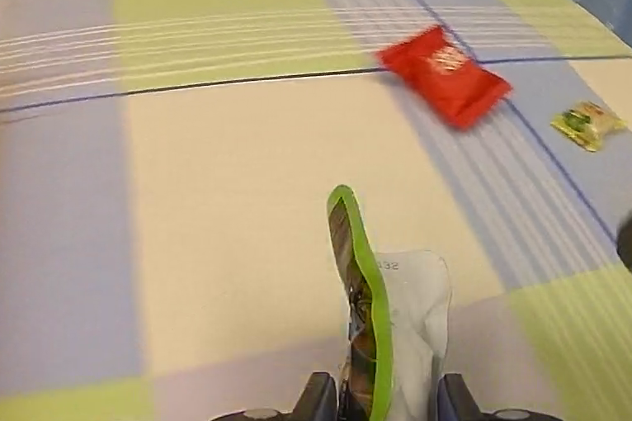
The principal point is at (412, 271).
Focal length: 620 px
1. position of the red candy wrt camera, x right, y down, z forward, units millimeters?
(22, -98, 338)
